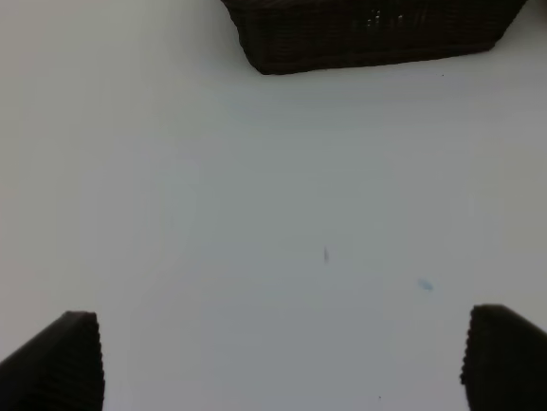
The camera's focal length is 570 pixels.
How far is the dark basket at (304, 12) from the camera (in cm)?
50.0
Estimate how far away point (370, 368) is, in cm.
37.5
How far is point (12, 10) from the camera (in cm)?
59.1
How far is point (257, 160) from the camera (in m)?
0.48
